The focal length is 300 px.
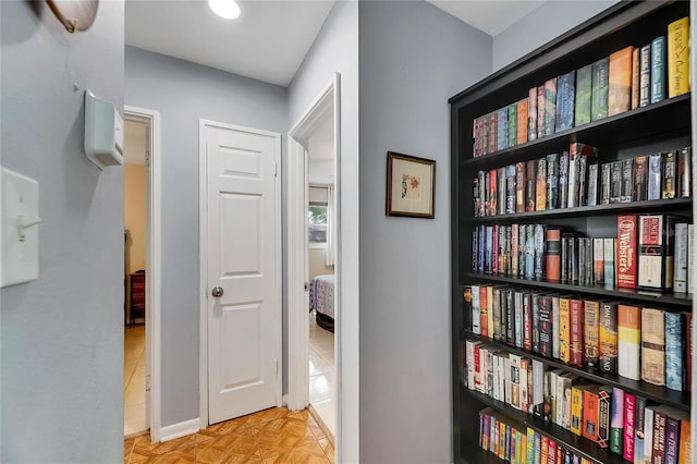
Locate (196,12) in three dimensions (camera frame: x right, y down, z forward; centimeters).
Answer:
(-81, -117, 160)

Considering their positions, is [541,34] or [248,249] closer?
[541,34]

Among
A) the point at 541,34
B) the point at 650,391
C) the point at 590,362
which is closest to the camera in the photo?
the point at 650,391

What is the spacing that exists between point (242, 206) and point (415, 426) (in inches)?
67.1

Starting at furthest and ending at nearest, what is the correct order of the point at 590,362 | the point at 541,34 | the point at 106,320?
the point at 541,34, the point at 590,362, the point at 106,320

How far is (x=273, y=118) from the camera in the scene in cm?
226

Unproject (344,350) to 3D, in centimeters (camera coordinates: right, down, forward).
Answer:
(-2, 56, 143)

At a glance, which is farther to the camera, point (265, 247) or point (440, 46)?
point (265, 247)

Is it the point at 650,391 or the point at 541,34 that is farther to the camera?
the point at 541,34

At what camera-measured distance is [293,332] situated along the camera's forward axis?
2.20 meters

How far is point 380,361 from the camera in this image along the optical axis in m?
1.36

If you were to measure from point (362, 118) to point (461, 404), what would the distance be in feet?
4.92

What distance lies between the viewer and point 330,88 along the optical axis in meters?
1.54

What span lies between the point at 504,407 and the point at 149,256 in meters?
2.15

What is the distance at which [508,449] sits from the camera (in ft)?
4.59

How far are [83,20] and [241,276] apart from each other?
1803 mm

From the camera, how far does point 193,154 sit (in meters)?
2.01

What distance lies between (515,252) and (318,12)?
5.15 ft

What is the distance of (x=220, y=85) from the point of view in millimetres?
2102

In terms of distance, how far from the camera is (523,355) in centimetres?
128

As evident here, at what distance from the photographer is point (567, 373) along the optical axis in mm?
1228

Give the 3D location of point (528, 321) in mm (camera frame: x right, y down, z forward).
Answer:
(779, 388, 1298)

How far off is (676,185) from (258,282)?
2162mm
